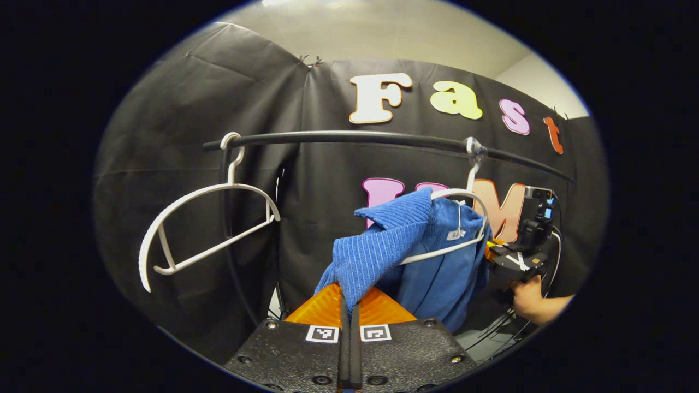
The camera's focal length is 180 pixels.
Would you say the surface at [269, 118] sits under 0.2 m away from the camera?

no

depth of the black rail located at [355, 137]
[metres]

0.206 m

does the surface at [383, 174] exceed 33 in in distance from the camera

no

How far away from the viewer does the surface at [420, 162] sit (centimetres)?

56.3 cm

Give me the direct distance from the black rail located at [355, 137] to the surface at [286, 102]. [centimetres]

61.8 cm

